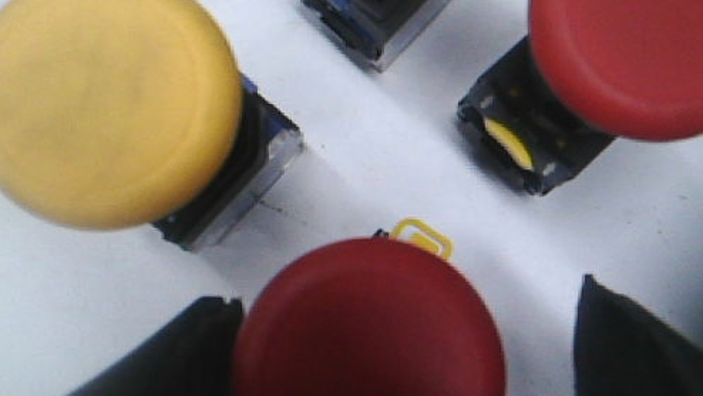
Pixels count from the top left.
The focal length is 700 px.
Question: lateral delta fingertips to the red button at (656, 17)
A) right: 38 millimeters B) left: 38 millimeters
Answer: A

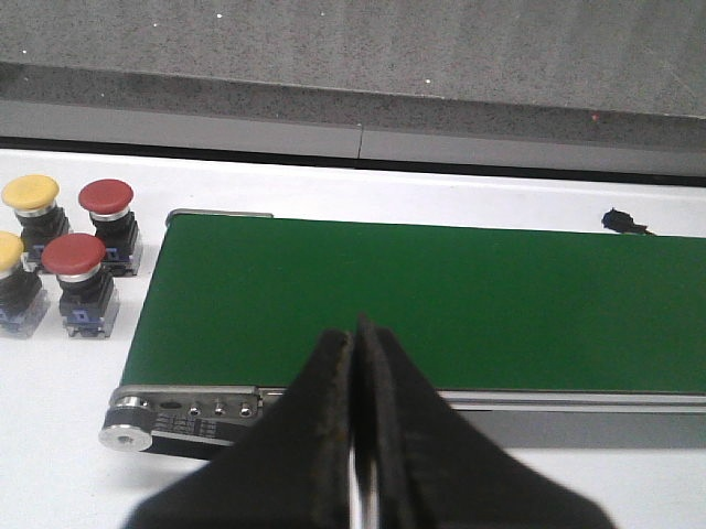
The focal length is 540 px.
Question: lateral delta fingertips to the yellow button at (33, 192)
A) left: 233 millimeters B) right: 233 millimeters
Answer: A

